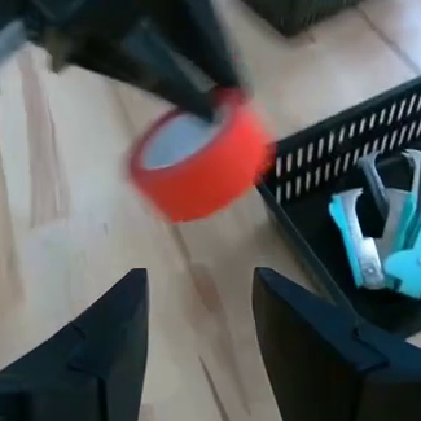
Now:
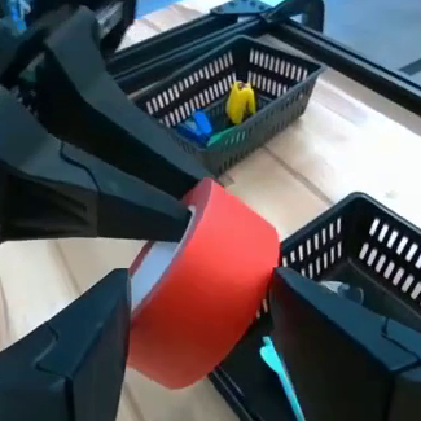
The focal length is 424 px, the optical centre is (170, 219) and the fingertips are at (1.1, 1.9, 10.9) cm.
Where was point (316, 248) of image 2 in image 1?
[399, 117]
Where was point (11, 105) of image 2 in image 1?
out of view
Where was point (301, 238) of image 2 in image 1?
[385, 102]
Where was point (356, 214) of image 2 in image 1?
out of view
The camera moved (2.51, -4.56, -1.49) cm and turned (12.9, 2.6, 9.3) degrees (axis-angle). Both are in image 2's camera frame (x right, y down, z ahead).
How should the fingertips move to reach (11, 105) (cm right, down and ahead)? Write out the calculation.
Match in image 1: out of view, so can't triangulate
Estimated depth ≈ 12.2 cm
Right of the camera = (x - centre x) × depth / focal length = (11 - 170) × 12.2 / 424 = -4.6 cm
Down from the camera = (y - centre y) × depth / focal length = (105 - 219) × 12.2 / 424 = -3.3 cm
From the fingertips = (right, down, depth) - fingertips = (-4.6, -3.3, 12.2) - (1.1, 1.9, 10.9) = (-5.7, -5.2, 1.3) cm
Between the fingers? no
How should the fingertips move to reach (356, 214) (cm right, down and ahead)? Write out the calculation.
Match in image 1: out of view, so can't triangulate
Estimated depth ≈ 28.1 cm
Right of the camera ≈ 12.5 cm
Down from the camera ≈ -0.3 cm
From the fingertips = (right, down, depth) - fingertips = (12.5, -0.3, 28.1) - (1.1, 1.9, 10.9) = (11.4, -2.2, 17.2) cm
Between the fingers? no
